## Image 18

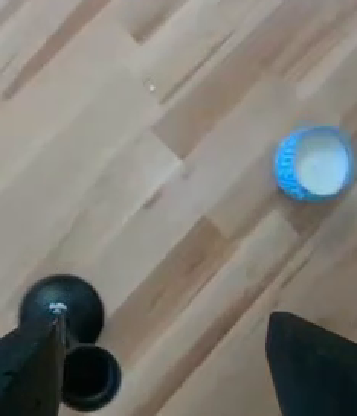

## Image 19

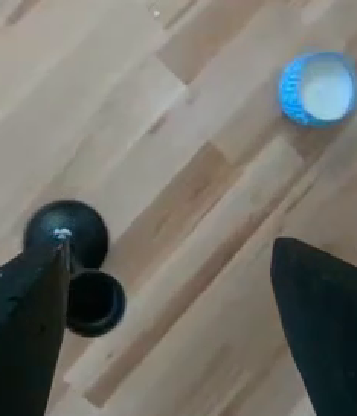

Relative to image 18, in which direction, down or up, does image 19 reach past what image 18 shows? down
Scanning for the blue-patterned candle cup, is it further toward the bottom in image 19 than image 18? no
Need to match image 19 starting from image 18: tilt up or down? down
